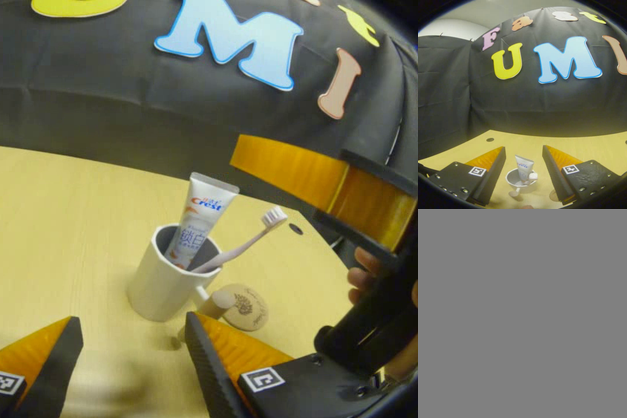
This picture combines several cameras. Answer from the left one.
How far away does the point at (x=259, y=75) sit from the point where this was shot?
roughly 53.6 cm
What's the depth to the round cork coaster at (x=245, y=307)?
roughly 32.9 cm
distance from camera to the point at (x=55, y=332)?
roughly 9.4 cm
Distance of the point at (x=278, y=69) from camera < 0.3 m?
nope
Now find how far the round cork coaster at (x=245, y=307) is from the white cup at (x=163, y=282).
roughly 17.9 cm
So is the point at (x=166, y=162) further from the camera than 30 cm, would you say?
yep
